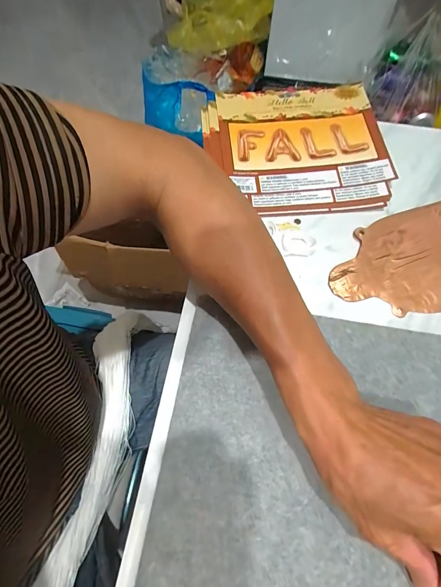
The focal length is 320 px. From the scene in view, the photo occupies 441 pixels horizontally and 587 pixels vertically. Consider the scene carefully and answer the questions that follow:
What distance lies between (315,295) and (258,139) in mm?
206

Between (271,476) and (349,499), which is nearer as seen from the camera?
(349,499)

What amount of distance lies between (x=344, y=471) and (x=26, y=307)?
0.783 ft

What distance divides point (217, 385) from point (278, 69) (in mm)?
911

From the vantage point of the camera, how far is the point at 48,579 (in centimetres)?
37.9

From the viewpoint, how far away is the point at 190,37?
73.8 centimetres

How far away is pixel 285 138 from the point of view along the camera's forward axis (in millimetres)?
387

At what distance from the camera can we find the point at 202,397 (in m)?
0.28

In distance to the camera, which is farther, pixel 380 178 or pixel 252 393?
pixel 380 178

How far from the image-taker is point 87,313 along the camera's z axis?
64.5 centimetres

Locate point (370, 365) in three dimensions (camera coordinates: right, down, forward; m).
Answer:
(0.134, 0.065, 0.287)

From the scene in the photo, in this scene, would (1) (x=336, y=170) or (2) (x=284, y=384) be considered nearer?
(2) (x=284, y=384)

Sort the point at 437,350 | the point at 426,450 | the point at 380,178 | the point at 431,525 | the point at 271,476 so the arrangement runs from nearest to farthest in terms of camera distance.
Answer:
the point at 431,525 < the point at 426,450 < the point at 271,476 < the point at 437,350 < the point at 380,178

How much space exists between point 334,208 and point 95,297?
0.84m

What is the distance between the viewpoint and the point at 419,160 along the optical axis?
38.0 centimetres

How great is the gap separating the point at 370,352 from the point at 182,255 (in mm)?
190

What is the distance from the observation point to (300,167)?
14.78 inches

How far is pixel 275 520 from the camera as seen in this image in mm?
245

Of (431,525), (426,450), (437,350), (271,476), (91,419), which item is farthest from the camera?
(91,419)

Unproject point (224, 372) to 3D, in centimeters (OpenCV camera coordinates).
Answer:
(0.4, 7.1, 28.7)

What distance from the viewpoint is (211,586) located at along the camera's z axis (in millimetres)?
231

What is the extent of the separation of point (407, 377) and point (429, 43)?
777 mm

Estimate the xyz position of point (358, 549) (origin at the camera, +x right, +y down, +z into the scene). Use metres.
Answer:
(0.102, 0.190, 0.237)
